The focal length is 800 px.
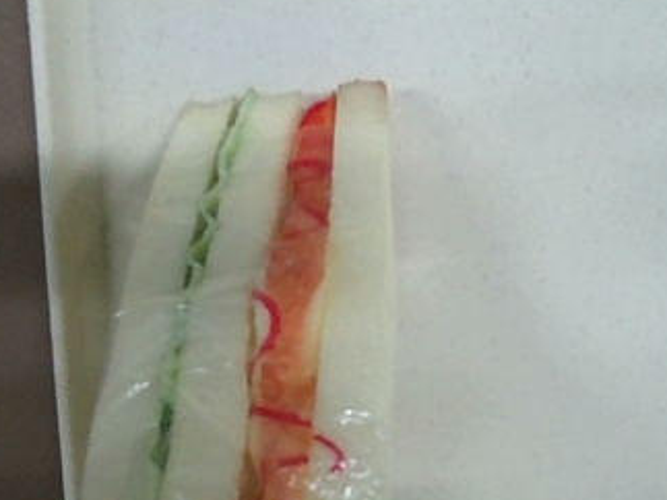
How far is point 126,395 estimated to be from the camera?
126mm

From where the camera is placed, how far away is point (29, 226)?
197 mm

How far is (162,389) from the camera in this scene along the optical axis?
0.124 meters

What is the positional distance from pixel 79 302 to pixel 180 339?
0.263 ft

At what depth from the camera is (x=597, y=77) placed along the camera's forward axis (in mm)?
193

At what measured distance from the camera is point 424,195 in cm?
19.7

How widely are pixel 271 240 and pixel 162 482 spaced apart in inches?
1.79

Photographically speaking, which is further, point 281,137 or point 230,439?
point 281,137

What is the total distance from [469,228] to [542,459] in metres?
0.066

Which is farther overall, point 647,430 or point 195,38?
point 647,430

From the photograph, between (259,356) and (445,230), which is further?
(445,230)

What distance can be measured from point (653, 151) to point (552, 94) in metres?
0.029

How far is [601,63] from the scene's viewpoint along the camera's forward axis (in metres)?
0.193

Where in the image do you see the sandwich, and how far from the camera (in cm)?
[240,472], 11.4 cm

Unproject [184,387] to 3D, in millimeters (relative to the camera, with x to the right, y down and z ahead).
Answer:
(-23, 21, 122)

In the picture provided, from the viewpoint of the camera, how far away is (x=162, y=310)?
0.133 meters

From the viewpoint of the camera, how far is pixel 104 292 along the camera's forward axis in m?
0.199

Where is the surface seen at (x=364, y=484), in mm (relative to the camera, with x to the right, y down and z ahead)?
(5, 34, 116)
